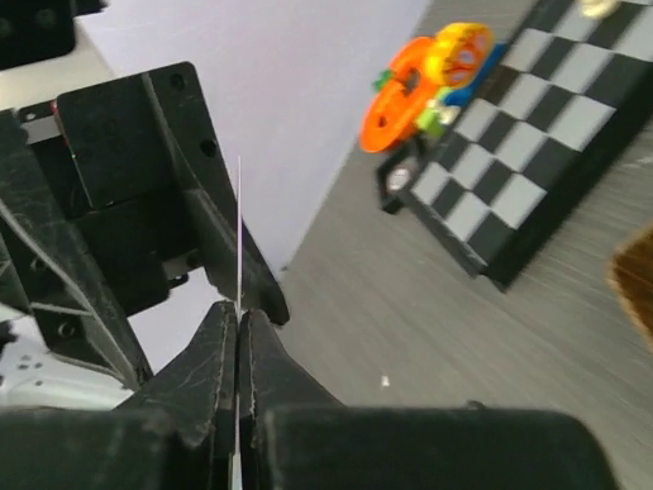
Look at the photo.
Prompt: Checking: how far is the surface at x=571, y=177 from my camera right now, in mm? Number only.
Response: 433

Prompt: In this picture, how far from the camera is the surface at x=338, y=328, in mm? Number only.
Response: 660

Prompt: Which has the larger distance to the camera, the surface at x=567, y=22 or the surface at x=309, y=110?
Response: surface at x=309, y=110

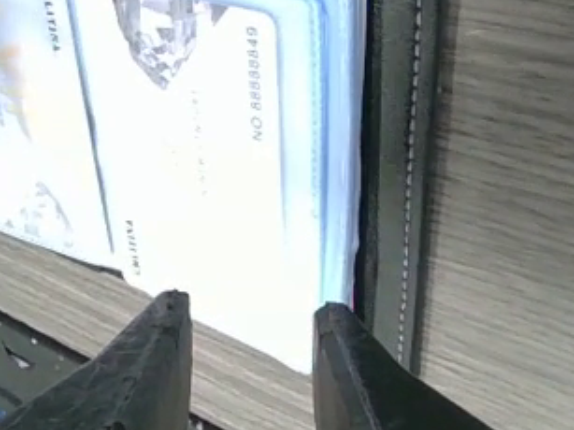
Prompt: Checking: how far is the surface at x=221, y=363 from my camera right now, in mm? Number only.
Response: 235

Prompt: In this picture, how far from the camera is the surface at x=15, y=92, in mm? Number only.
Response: 214

